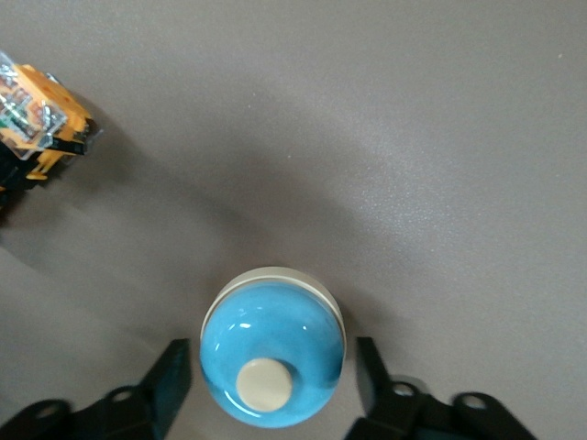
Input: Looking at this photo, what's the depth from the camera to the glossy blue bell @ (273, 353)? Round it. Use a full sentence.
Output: The glossy blue bell @ (273, 353) lies at roughly 13 cm from the camera.
